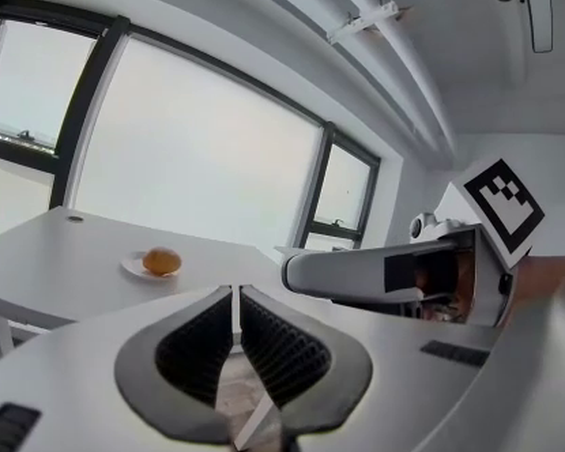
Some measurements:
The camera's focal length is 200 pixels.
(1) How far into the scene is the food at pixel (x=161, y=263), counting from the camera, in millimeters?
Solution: Around 429 mm.
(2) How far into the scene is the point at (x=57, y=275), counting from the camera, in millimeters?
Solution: Around 255 mm.
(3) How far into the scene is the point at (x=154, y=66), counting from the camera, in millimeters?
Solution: Around 767 mm.
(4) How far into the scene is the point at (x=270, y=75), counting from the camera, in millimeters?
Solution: Around 1044 mm.
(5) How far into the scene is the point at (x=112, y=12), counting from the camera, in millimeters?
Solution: Around 455 mm.
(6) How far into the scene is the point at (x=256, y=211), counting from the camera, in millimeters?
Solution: Around 1440 mm.
